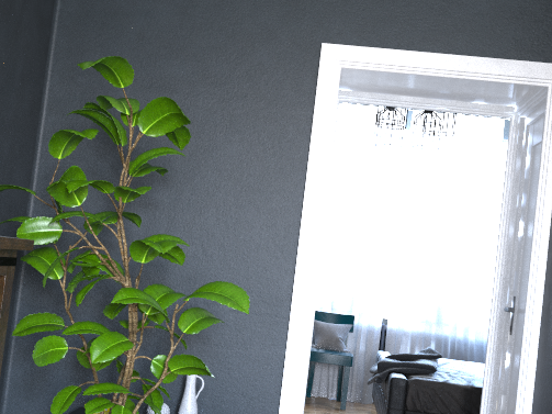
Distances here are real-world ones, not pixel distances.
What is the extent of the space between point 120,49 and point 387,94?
5.41 ft

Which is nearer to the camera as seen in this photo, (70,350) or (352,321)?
(70,350)

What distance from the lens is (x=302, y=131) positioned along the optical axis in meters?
4.75

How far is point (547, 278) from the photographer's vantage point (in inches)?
180

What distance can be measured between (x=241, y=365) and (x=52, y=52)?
183 cm

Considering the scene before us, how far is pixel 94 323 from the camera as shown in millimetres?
3722

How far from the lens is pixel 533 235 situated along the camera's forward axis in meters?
4.65

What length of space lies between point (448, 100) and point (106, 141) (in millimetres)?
2017

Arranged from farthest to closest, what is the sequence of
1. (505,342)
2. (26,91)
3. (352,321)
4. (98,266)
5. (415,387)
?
1. (352,321)
2. (415,387)
3. (505,342)
4. (26,91)
5. (98,266)

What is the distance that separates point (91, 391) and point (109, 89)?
189cm

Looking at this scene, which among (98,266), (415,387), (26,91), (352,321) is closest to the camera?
(98,266)

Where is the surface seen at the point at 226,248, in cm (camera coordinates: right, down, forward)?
(-24, 20, 474)

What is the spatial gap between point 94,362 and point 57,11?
7.12ft

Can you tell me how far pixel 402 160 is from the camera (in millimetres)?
9685

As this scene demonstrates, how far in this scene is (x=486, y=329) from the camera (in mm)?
9095

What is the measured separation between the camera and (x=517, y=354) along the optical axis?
205 inches

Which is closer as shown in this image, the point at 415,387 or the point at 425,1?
the point at 425,1

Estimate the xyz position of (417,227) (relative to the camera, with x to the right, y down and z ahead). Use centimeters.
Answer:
(131, 19, 923)

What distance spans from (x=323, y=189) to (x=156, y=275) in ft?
3.00

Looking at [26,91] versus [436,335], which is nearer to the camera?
[26,91]

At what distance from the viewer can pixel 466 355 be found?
9.05 metres

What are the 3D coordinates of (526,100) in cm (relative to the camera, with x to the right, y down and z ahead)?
(132, -57, 530)

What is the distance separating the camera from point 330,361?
8.55 m
